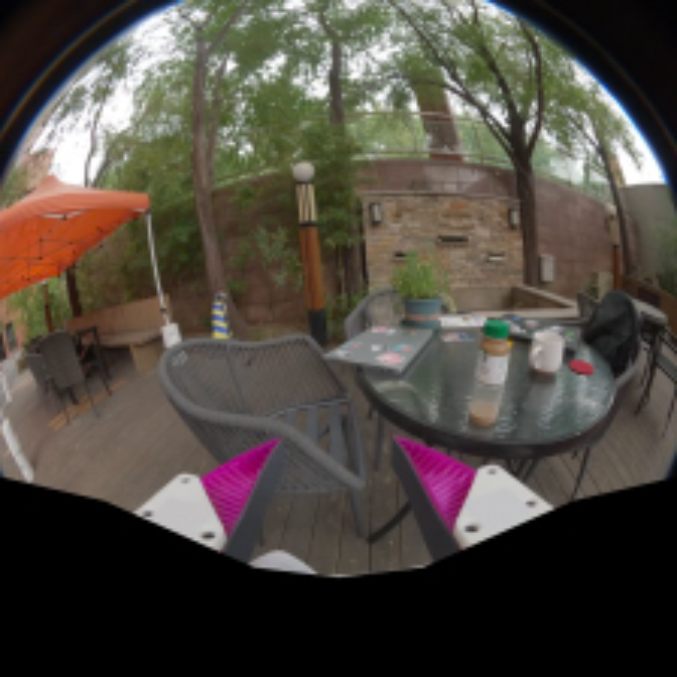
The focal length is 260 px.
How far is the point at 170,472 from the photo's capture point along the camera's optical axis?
115.5 centimetres

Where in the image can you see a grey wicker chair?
(279, 400)

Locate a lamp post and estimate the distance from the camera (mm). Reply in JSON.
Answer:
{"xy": [312, 258], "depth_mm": 2645}

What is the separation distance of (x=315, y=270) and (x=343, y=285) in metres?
0.957

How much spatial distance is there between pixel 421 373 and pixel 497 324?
27.6 cm

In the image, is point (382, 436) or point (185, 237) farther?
point (185, 237)

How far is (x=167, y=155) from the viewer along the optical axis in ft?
7.626

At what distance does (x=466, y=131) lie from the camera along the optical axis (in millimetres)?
2898

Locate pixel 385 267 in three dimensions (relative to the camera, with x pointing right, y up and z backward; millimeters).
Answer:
(650, 981, -3588)

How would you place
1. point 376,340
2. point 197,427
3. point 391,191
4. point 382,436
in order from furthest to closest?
point 391,191 > point 382,436 > point 376,340 > point 197,427

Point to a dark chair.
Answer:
[618, 327]

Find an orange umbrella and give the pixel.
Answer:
(61, 228)

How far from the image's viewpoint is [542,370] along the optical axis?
0.478 m

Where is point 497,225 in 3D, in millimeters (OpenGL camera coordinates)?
(2482, 1761, -3326)

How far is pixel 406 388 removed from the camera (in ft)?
1.820

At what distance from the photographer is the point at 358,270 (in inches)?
139.68

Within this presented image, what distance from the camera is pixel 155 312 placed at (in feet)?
9.147

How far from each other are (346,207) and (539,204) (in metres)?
3.534

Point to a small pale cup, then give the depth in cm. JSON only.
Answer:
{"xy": [548, 352], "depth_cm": 45.6}

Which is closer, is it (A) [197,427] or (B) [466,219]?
(A) [197,427]

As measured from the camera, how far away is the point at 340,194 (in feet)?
8.833

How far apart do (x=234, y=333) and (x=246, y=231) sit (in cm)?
133.6

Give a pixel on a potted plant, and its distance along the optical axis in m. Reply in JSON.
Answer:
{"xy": [418, 288], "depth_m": 0.832}
